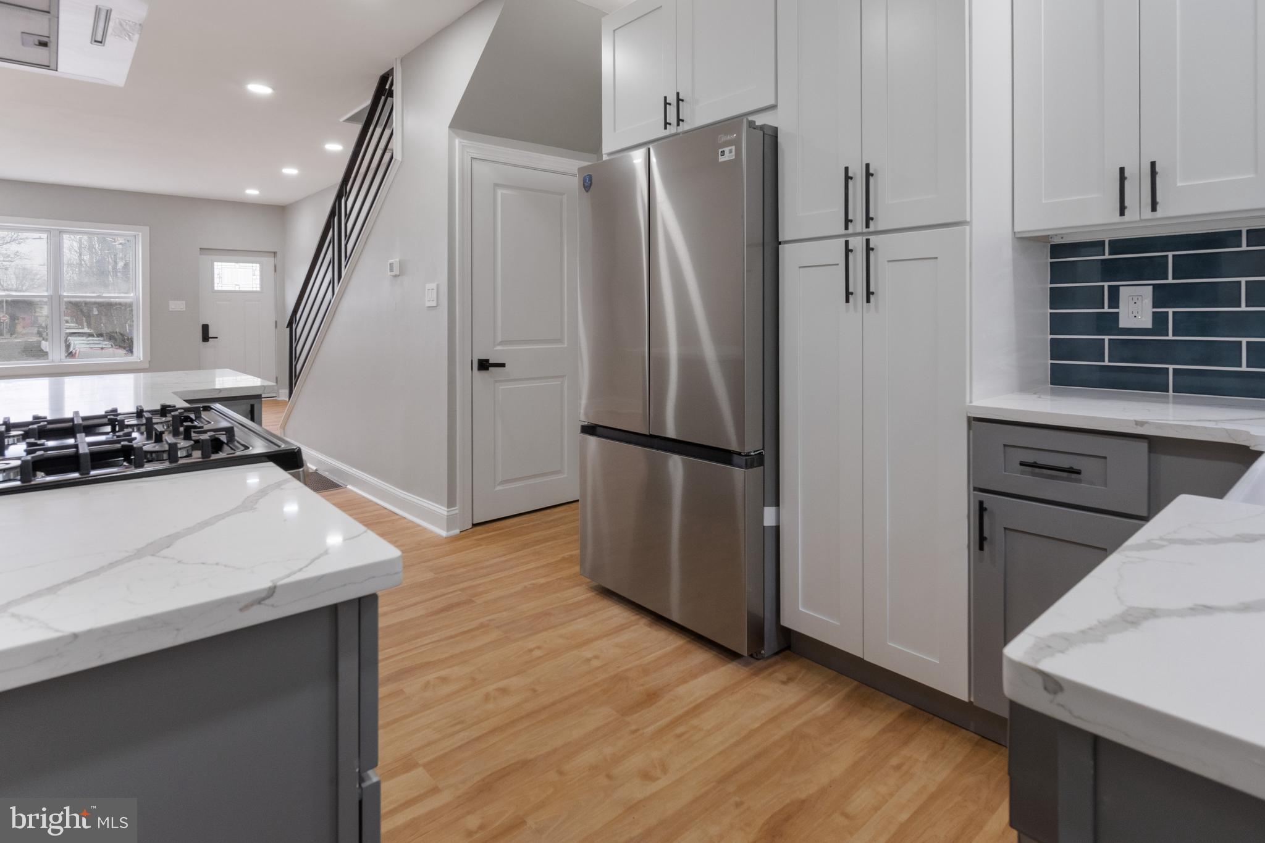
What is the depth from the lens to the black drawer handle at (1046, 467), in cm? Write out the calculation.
Edge pixels: (1018, 463), (1081, 472)
Real size across the view ≈ 16.2 cm
Size in the image = √((1081 − 1018)² + (472 − 463)²) = 64 px
Focal length ≈ 600 px
Distance = focal length × real size / size in the image = 600 × 16.2 / 64 = 151.9 cm
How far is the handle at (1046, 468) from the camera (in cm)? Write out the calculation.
Edge pixels: (1018, 463), (1082, 472)
Real size across the view ≈ 16.2 cm
Size in the image = √((1082 − 1018)² + (472 − 463)²) = 65 px
Distance = focal length × real size / size in the image = 600 × 16.2 / 65 = 149.5 cm
